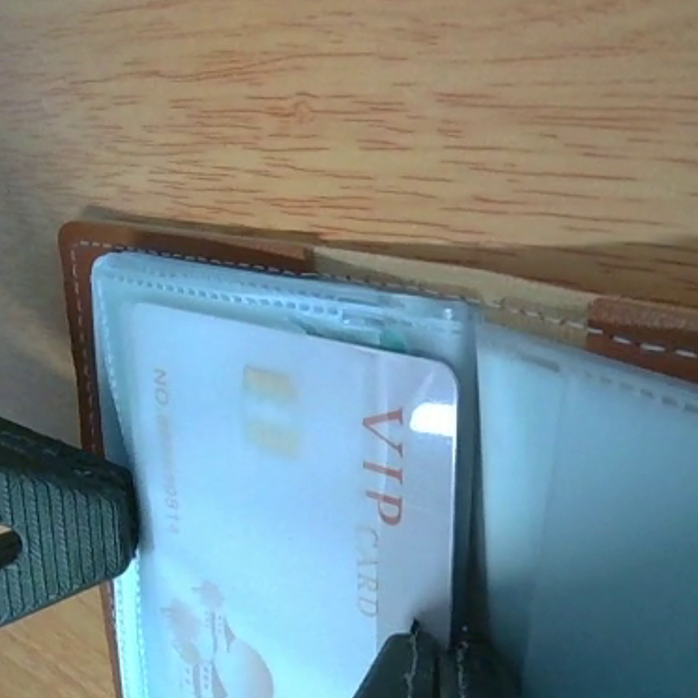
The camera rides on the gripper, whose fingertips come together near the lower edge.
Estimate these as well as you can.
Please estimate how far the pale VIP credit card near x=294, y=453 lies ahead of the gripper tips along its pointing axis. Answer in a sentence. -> Looking down the gripper's axis, the fingertips are behind the pale VIP credit card near x=294, y=453 by 1.2 cm.
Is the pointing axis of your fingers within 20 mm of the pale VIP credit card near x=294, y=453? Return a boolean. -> False
